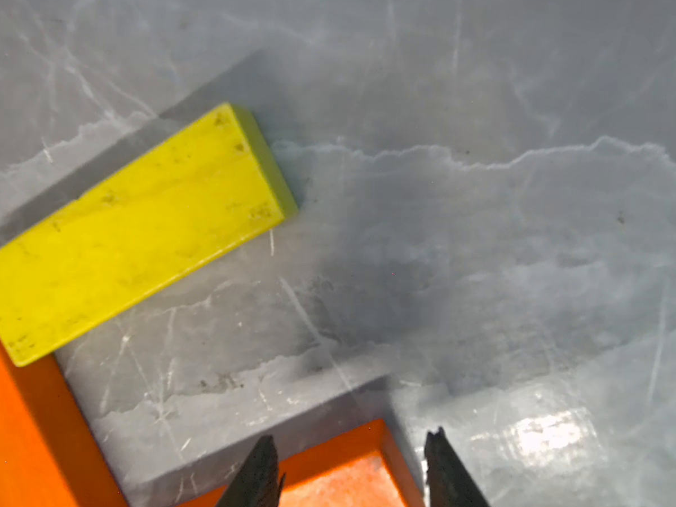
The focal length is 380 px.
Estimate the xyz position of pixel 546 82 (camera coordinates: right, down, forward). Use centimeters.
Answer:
(5.2, -4.0, 9.2)

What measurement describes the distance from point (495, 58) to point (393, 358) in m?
0.080

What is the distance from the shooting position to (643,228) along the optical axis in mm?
93

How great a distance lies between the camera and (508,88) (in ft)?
0.306

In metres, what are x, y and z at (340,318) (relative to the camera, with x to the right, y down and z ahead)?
(0.001, 0.017, 0.111)

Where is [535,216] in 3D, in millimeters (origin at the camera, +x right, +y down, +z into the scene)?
(52, -9, 97)

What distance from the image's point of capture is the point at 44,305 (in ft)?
0.353

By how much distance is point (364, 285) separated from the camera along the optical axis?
10.8cm

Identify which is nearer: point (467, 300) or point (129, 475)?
point (467, 300)

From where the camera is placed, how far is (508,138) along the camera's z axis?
9.5 cm

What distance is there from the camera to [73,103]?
0.114m

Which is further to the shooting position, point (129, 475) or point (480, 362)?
point (129, 475)

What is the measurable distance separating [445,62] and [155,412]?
5.14 inches

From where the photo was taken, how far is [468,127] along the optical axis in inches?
3.80

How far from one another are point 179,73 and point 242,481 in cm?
9.8

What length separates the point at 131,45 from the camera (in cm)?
10.8

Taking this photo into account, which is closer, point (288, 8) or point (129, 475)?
point (288, 8)

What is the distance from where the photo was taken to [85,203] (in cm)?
10.0

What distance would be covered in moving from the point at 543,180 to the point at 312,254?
6.5 cm

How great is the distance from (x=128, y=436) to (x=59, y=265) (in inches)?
2.32

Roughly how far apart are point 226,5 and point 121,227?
6.1cm
